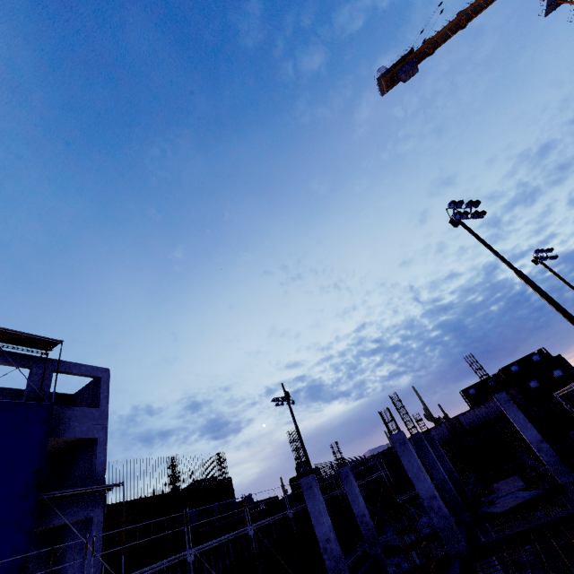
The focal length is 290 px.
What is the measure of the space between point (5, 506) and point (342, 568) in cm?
1401

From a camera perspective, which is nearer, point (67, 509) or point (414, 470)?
point (414, 470)

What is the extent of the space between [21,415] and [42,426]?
3.50ft

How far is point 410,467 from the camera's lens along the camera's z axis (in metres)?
12.0

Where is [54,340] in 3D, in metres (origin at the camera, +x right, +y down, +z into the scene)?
(-13.91, 3.19, 17.16)

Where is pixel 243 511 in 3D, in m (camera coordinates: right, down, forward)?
(-3.00, 15.49, 19.78)

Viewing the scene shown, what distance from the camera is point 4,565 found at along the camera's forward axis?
1075 centimetres

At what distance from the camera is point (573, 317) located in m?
14.6

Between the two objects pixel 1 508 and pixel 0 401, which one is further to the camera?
pixel 0 401

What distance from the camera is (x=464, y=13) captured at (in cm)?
4309

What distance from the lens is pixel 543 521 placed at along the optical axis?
9773mm

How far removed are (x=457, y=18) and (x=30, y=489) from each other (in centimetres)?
6925

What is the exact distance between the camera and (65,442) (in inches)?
695

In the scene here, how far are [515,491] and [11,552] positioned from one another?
76.0ft

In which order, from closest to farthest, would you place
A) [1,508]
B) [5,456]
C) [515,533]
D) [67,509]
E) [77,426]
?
[515,533]
[1,508]
[5,456]
[67,509]
[77,426]

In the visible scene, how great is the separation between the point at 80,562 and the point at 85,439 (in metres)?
5.83

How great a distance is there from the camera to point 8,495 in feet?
38.8

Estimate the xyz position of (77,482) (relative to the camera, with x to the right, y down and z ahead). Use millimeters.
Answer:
(-11247, 10525, 15414)

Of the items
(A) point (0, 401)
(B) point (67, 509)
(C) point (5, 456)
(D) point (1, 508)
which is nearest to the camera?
(D) point (1, 508)

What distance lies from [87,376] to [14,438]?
21.0 feet

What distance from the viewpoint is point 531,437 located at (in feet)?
46.2

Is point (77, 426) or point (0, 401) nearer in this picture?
point (0, 401)

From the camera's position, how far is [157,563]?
413 inches
